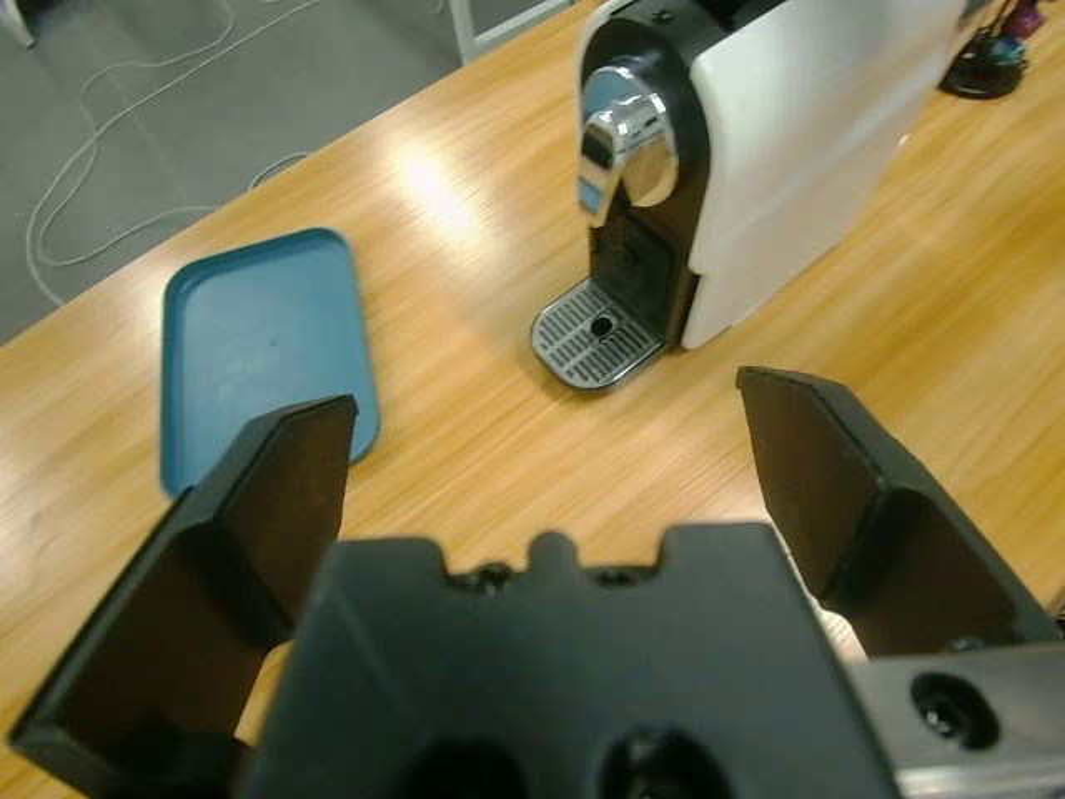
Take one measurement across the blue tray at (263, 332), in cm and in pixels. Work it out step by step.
True span: about 17.4 cm
Edge pixels: (161, 378), (365, 338)
Span in the image = sqrt((365 - 161)^2 + (378 - 338)^2) = 208 px
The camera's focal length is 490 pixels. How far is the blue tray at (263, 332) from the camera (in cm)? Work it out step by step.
Distance = focal length * true span / span in the image = 490 * 17.4 / 208 = 41.0 cm
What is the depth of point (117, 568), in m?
0.359
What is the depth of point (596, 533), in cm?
34.0
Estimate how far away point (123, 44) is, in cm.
202.9
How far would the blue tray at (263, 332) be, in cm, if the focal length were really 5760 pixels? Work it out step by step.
Distance = focal length * true span / span in the image = 5760 * 17.4 / 208 = 481.8 cm
